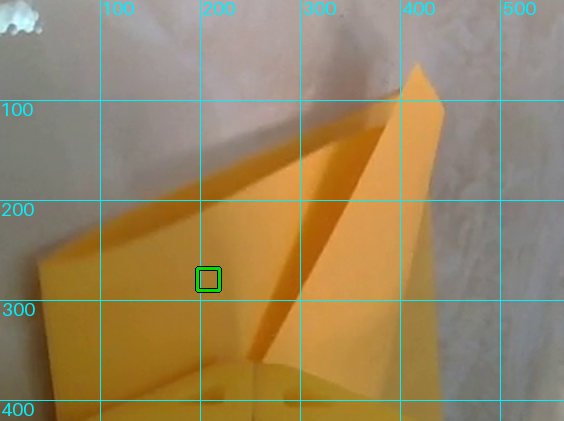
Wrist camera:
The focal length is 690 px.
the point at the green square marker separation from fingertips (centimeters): 2
